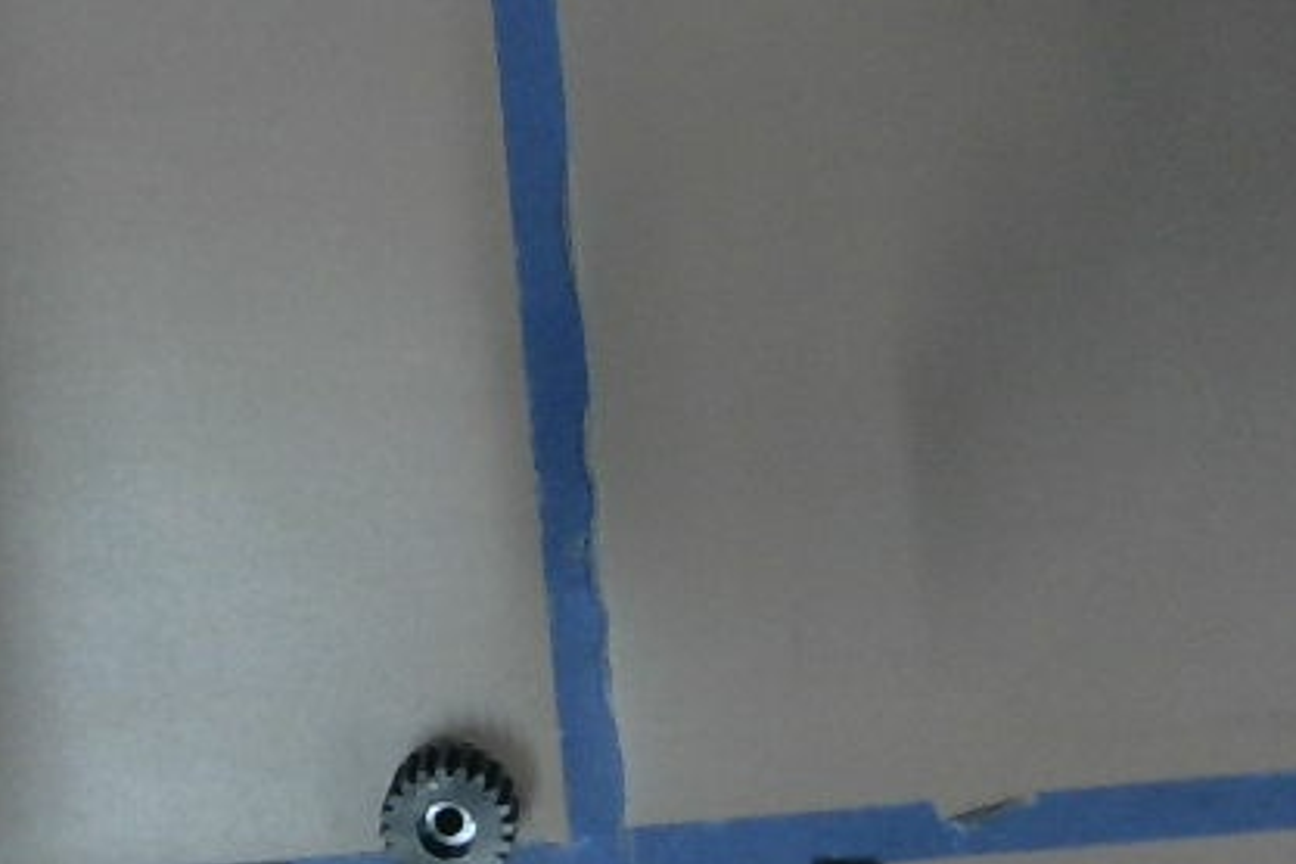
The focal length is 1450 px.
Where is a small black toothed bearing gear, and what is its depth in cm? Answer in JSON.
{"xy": [452, 800], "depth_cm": 23.1}
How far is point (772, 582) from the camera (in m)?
0.232
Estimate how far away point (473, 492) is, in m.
0.233
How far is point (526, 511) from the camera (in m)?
0.233
